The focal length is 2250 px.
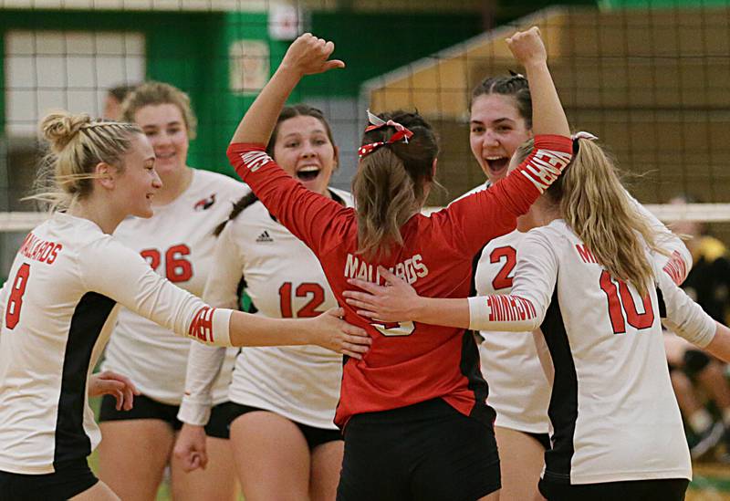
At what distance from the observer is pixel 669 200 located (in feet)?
64.6

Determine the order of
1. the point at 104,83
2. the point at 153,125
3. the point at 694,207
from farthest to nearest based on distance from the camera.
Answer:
the point at 104,83 → the point at 694,207 → the point at 153,125

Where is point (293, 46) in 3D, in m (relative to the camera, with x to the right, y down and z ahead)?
(-0.21, -0.59, 6.56)

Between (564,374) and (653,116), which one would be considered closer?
(564,374)

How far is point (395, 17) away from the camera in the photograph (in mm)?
26297

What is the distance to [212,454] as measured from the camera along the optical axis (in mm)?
8547

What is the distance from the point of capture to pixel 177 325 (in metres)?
6.45

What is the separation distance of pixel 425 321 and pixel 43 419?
4.24 feet

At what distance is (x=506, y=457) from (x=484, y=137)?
1090 millimetres

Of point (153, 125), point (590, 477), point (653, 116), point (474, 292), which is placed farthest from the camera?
point (653, 116)

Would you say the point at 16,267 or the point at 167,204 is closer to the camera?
the point at 16,267

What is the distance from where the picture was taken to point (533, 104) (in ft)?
20.6

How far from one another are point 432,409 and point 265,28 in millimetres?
20398

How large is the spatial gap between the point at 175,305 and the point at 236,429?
1477 millimetres

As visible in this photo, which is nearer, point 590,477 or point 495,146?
point 590,477

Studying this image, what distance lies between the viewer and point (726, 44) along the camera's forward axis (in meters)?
21.1

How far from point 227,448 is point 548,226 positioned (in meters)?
2.56

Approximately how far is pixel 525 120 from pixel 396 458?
2.10m

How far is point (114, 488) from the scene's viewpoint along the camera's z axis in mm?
8687

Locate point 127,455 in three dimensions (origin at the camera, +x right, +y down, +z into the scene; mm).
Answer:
(-923, 797, 8734)

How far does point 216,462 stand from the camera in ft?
28.0

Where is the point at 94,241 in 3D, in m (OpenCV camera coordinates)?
(-0.78, -0.03, 6.49)

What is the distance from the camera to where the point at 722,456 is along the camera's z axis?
712 inches
